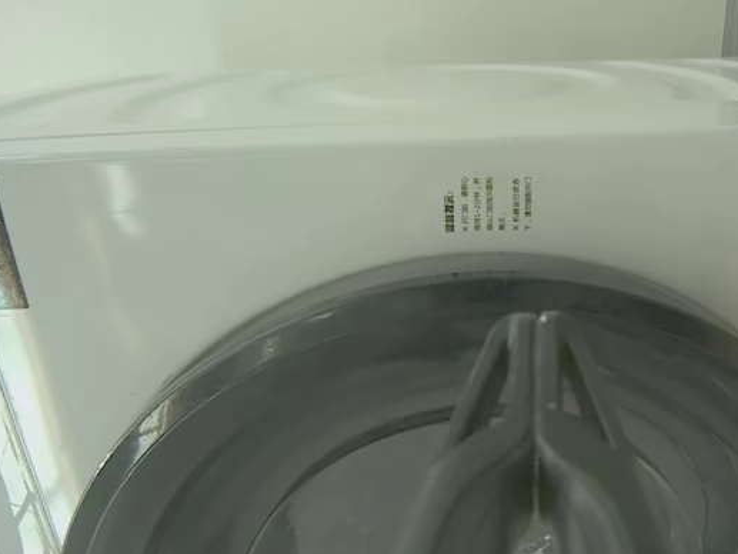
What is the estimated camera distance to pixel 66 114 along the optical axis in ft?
1.744

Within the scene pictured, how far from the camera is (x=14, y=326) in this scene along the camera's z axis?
436 mm

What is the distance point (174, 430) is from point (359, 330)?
112 millimetres

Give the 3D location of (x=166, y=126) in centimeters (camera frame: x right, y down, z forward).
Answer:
(-10.9, -8.4, 44.5)

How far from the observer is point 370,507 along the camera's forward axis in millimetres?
459

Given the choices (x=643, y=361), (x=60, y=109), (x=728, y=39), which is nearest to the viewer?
(x=643, y=361)

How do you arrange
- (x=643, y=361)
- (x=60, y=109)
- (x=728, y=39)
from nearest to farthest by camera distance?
(x=643, y=361), (x=60, y=109), (x=728, y=39)

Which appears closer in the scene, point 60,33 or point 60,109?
point 60,109

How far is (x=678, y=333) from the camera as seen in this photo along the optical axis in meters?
0.346

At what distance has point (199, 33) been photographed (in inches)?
38.74

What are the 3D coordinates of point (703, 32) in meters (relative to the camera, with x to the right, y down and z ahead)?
(0.453, -0.345, 0.909)

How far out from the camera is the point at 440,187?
38.0 centimetres

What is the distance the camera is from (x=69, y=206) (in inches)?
16.03

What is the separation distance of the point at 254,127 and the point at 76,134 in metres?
0.102

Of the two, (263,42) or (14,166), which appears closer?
(14,166)

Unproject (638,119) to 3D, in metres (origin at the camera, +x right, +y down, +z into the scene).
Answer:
(0.152, -0.092, 0.385)

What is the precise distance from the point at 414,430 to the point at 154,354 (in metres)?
0.148

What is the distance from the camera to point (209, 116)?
0.473 m

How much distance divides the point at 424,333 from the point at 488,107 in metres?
0.167

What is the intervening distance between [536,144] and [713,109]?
0.134m

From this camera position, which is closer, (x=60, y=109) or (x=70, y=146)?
(x=70, y=146)

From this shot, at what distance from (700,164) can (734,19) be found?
0.708 metres

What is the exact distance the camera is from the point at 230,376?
393mm
